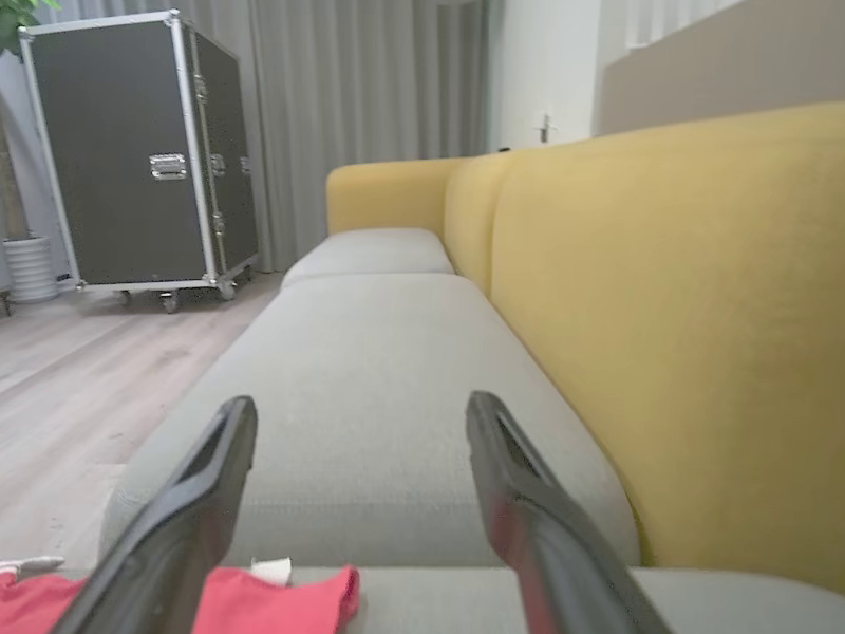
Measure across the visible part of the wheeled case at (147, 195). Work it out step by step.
Physical span ~ 119.3 cm
Edges: (125, 16), (159, 293)
Span in pixels = sqrt((159 - 125)**2 + (293 - 16)**2) = 279 px
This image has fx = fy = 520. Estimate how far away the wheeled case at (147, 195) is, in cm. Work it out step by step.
Depth = focal length * physical span / span in pixels = 520 * 119.3 / 279 = 222.4 cm
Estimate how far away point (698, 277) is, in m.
0.452
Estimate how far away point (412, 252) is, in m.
1.898
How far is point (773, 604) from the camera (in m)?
0.340
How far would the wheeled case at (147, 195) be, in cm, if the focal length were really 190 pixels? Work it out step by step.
Depth = focal length * physical span / span in pixels = 190 * 119.3 / 279 = 81.2 cm
